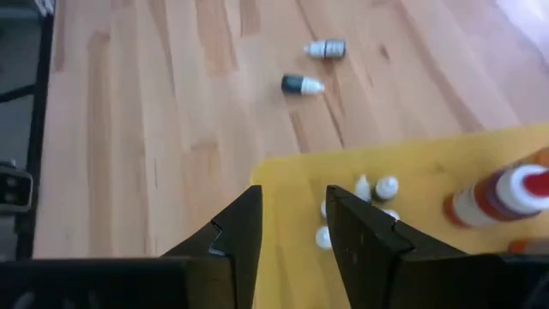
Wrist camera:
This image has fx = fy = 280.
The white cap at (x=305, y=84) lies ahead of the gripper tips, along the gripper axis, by 22.3 cm.
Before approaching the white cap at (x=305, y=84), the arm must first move 2.6 cm to the right and 1.7 cm up.
